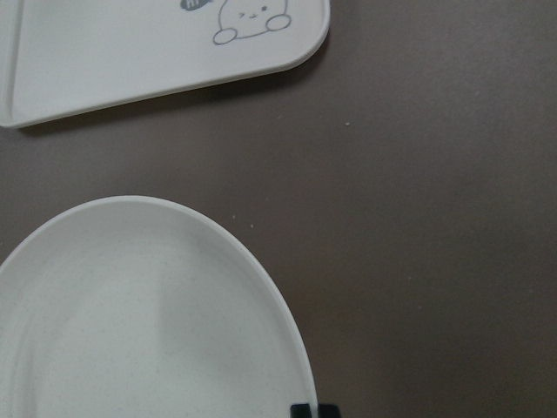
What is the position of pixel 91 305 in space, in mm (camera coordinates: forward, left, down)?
(216, 101, 53)

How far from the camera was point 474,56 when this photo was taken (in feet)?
0.746

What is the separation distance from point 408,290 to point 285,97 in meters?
0.140

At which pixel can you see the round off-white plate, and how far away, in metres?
[130, 321], 0.212 metres

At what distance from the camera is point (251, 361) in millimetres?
201

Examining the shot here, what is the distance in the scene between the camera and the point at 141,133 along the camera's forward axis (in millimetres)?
294

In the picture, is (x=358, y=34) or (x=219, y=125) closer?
(x=358, y=34)

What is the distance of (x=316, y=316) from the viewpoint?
22.8cm

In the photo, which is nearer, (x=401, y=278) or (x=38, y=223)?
(x=401, y=278)

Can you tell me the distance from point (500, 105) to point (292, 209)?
128 mm

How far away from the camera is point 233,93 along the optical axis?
0.275 meters

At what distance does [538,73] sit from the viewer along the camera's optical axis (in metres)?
0.215

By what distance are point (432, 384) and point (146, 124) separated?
0.247 metres

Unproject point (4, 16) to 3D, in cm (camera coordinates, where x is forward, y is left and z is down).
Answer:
(36.3, 25.0, -17.4)

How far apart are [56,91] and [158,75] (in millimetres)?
100

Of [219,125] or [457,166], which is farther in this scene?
[219,125]

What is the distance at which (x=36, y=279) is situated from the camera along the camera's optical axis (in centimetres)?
21.5

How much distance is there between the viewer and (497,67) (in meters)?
0.222
